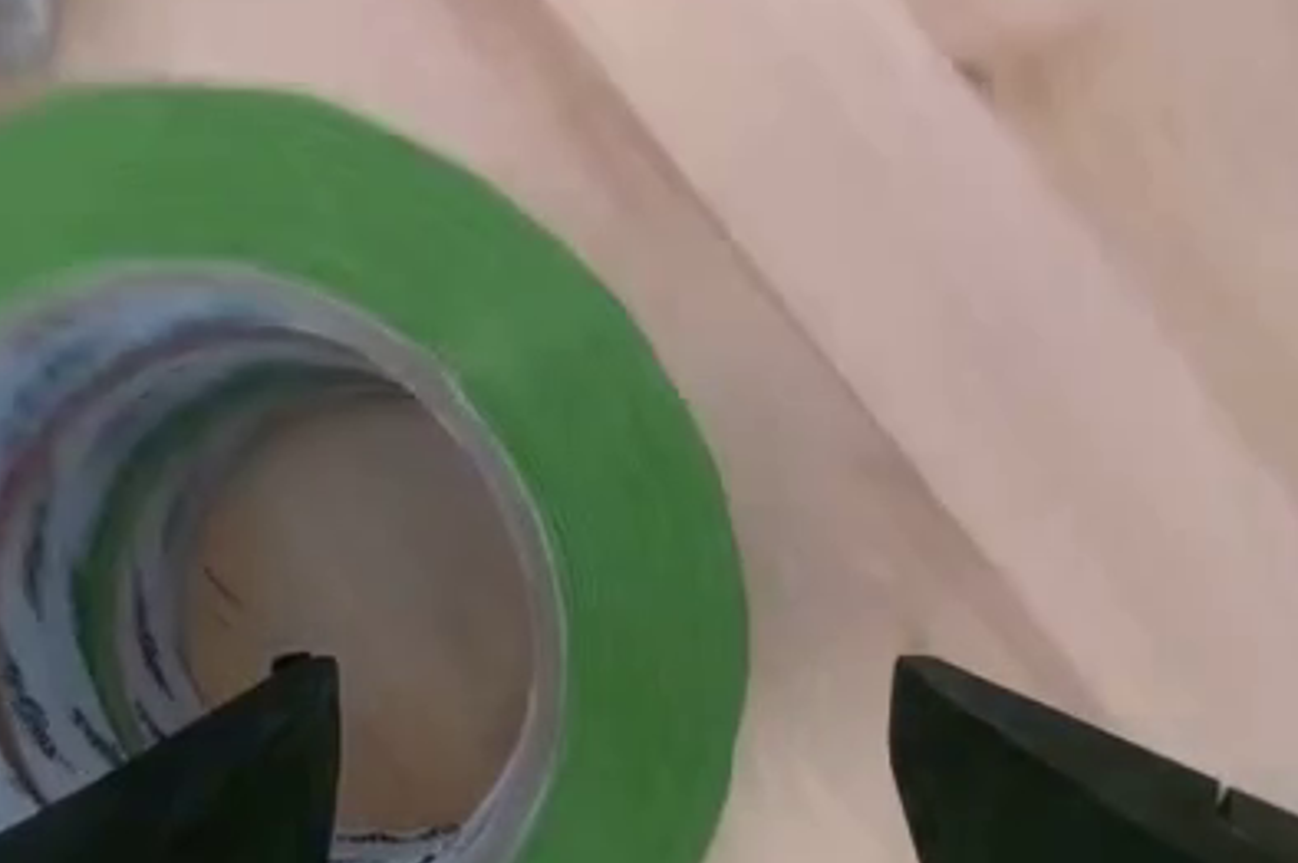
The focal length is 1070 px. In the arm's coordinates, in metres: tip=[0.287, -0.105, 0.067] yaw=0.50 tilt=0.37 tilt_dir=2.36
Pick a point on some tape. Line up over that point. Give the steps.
Tape: pixel (172, 265)
Going straight down, the gripper lands at: (628, 714)
Gap right in the image ~ -0.046 m
Gap up in the image ~ 0.046 m
Image right, in the arm's axes = (cos(yaw), sin(yaw)) = (cos(0.50), sin(0.50)) = (0.878, 0.479)
Image up, in the arm's axes = (-sin(yaw), cos(yaw)) = (-0.479, 0.878)
Move = gap right * image right + gap up * image up = -0.046 * (0.878, 0.479) + 0.046 * (-0.479, 0.878) = (-0.062, 0.018) m
Target = tip + move = (0.287, -0.105) + (-0.062, 0.018) = (0.225, -0.087) m
Distance to move = sqrt((-0.062)**2 + 0.018**2) = 0.065 m
Lined up before moving (within 0.02 m)? 0.065 >= 0.02, so no
